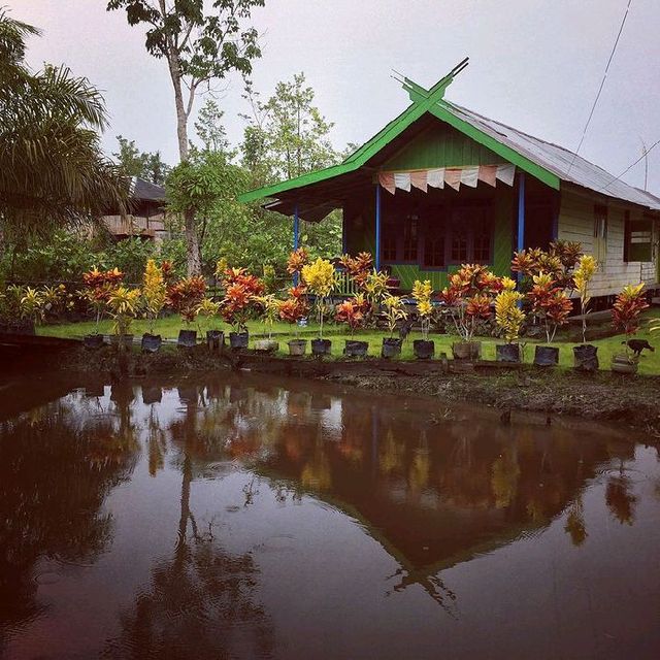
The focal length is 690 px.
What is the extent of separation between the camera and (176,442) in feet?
22.4

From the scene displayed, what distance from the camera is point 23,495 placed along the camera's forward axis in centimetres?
522

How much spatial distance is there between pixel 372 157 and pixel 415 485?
33.9 ft

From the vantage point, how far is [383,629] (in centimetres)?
333

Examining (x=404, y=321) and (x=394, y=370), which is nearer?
(x=394, y=370)

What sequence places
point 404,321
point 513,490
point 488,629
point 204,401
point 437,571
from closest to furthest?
point 488,629
point 437,571
point 513,490
point 204,401
point 404,321

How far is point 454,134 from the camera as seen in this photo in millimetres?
14625

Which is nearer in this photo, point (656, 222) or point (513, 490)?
point (513, 490)

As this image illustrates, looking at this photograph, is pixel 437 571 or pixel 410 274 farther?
pixel 410 274

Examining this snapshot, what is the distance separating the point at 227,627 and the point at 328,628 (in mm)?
487

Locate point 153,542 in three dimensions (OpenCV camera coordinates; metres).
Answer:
(-1.11, 1.34, 4.35)

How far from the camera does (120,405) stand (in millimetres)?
8570

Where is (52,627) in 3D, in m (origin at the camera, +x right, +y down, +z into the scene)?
(-1.33, 1.43, 3.33)

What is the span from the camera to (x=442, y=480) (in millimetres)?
5730

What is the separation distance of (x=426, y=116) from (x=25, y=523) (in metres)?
12.0

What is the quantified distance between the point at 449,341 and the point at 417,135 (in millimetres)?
5203

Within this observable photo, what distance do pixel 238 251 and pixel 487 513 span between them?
56.1 feet

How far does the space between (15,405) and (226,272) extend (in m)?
4.08

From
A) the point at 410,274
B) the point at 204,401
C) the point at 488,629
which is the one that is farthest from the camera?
the point at 410,274

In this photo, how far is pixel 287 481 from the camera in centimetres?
567

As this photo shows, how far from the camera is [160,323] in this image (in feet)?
53.0

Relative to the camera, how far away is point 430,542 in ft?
14.6

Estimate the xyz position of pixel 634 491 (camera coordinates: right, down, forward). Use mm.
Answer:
(2381, 1261, 5422)
